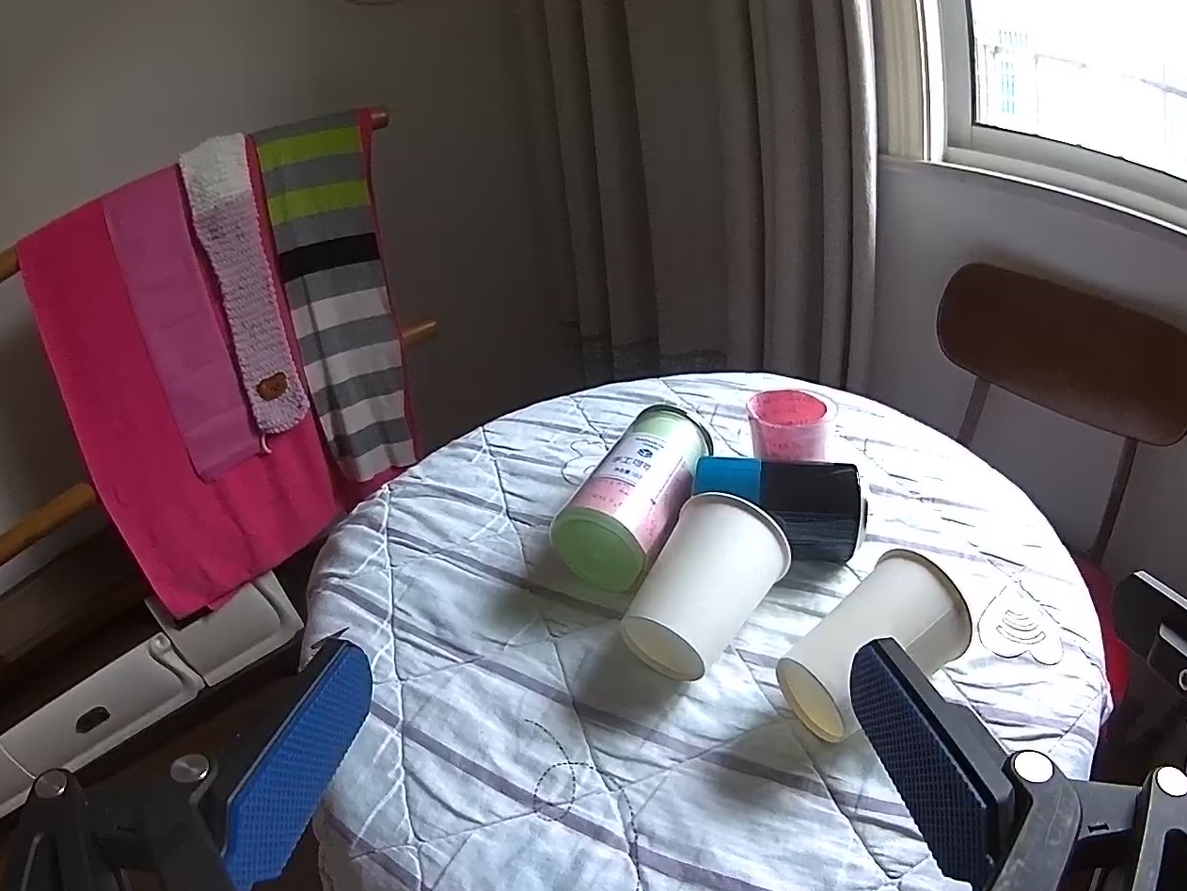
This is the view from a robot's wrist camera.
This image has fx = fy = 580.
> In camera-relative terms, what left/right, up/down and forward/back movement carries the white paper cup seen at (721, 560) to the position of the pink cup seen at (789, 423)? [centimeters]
right: 7.6, up: 8.4, forward: 11.9
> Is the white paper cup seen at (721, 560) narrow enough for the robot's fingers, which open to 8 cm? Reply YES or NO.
YES
